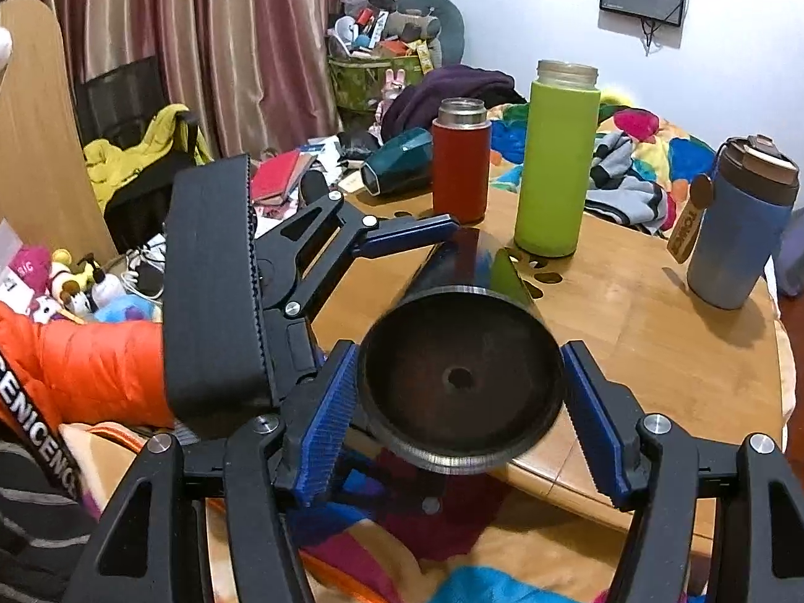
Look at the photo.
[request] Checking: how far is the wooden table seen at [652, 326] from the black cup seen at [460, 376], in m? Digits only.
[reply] 0.243
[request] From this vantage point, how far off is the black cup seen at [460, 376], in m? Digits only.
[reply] 0.105
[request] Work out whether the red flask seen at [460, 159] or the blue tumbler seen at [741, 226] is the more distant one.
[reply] red flask
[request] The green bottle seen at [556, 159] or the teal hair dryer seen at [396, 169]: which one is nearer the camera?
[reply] green bottle
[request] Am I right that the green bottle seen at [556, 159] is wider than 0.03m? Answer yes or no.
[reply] Yes.
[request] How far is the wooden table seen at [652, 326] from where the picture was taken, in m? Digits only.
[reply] 0.285
